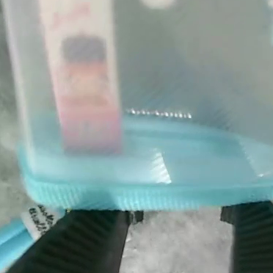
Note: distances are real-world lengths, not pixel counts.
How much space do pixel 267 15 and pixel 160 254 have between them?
107 mm

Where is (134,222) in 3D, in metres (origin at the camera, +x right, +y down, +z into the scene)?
(-0.001, 0.034, 0.135)

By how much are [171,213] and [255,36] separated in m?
0.07

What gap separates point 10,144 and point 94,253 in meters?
0.04

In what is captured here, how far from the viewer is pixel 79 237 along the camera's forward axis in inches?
4.42

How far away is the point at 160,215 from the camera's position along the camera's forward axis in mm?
133

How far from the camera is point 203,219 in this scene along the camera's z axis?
135 mm

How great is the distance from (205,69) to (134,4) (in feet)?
0.09

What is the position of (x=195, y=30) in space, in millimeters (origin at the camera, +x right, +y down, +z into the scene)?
(17, -30, 92)

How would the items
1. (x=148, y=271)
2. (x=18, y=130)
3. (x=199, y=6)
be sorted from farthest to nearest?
(x=148, y=271)
(x=18, y=130)
(x=199, y=6)

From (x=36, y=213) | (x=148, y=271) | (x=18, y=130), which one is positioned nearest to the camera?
(x=18, y=130)

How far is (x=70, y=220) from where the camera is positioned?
0.12 m

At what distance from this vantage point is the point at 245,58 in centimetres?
9.7

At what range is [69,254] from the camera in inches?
4.12

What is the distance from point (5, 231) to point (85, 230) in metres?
0.04

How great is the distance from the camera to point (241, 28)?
0.09m

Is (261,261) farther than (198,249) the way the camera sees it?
No

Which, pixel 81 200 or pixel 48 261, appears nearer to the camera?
pixel 48 261

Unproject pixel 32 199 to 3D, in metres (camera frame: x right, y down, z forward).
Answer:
(-0.038, 0.023, 0.128)

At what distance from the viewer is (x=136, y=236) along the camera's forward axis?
140 millimetres

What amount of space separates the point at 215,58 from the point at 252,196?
0.193 ft

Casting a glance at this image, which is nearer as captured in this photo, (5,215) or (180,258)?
(5,215)

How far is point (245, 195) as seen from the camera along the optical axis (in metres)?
0.13
